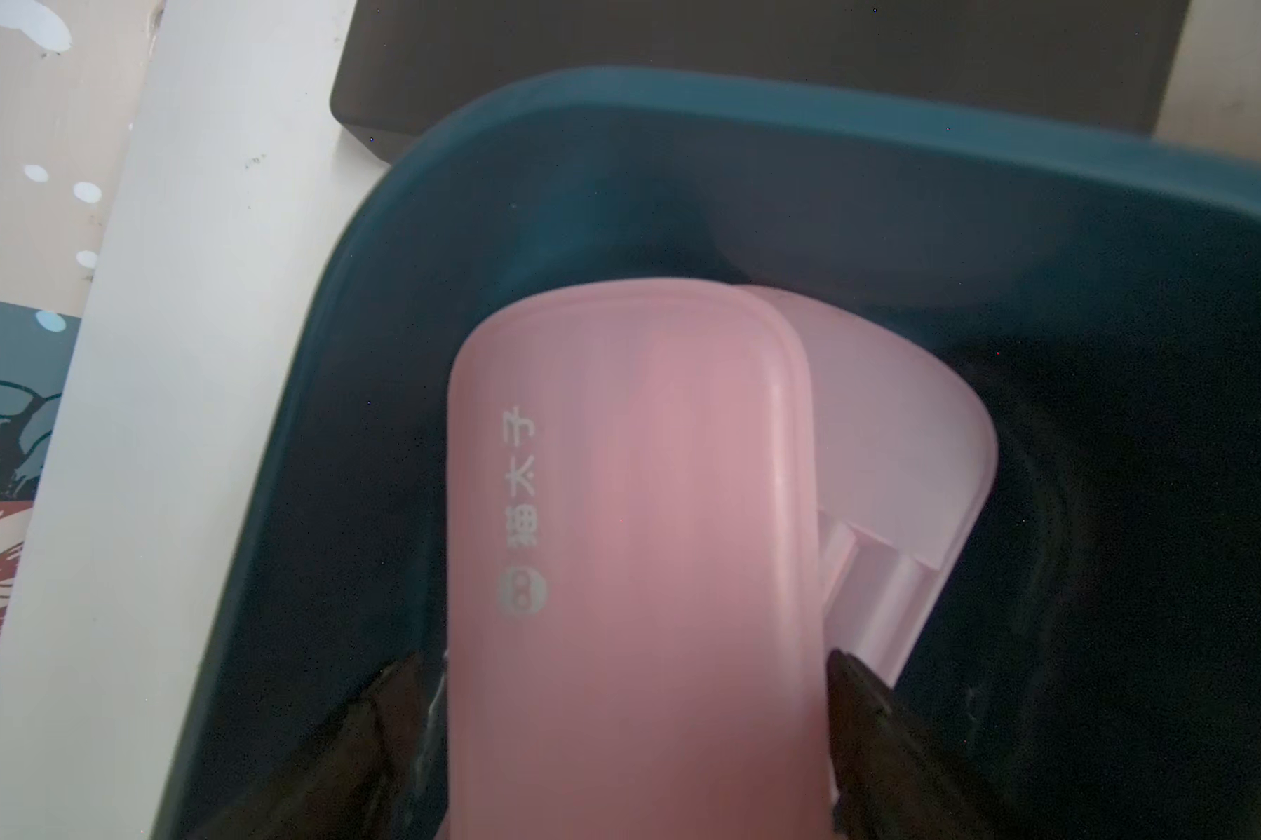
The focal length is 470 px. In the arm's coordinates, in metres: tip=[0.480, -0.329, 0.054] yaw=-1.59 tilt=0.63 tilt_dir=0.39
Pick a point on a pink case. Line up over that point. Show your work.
Pink case: at (879, 449)
Where the gripper would land: (657, 622)
Offset right in the picture ~ 0.051 m
Offset up in the picture ~ 0.043 m
Picture right, in the arm's axes = (cos(yaw), sin(yaw)) = (cos(-1.59), sin(-1.59)) = (-0.019, -1.000)
Picture up, in the arm's axes = (-sin(yaw), cos(yaw)) = (1.000, -0.019)
Move = offset right * picture right + offset up * picture up = 0.051 * (-0.019, -1.000) + 0.043 * (1.000, -0.019) = (0.042, -0.052) m
Goal = tip + move = (0.480, -0.329) + (0.042, -0.052) = (0.522, -0.381) m
Distance to move = sqrt(0.042**2 + (-0.052)**2) = 0.067 m
Already lined up (within 0.02 m)? 0.067 >= 0.02, so no
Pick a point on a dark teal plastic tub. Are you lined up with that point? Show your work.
Dark teal plastic tub: at (1089, 616)
Where the gripper would land: (657, 622)
Offset right in the picture ~ 0.092 m
Offset up in the picture ~ 0.011 m
Picture right, in the arm's axes = (cos(yaw), sin(yaw)) = (cos(-1.59), sin(-1.59)) = (-0.019, -1.000)
Picture up, in the arm's axes = (-sin(yaw), cos(yaw)) = (1.000, -0.019)
Move = offset right * picture right + offset up * picture up = 0.092 * (-0.019, -1.000) + 0.011 * (1.000, -0.019) = (0.009, -0.092) m
Goal = tip + move = (0.480, -0.329) + (0.009, -0.092) = (0.489, -0.421) m
Distance to move = sqrt(0.009**2 + (-0.092)**2) = 0.092 m
Lined up (within 0.02 m)? 0.092 >= 0.02, so no
